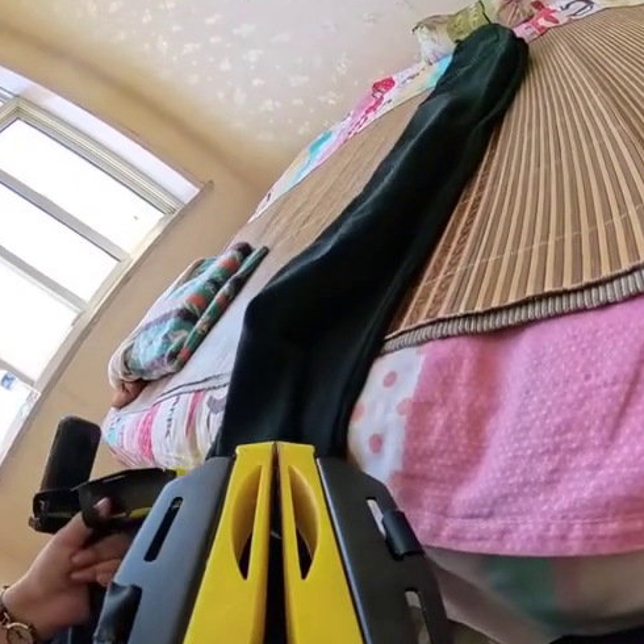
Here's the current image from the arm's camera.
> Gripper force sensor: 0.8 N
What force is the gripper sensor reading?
The gripper force sensor reads 0.8 N.
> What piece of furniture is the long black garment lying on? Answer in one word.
Bed
> Are the camera and the bed located at x=557, y=446 less than 0.2 metres apart?
yes
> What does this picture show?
A yellow and black gripper is in front of a long black piece of clothing laid out on a bed with a striped mat, near a bright window.
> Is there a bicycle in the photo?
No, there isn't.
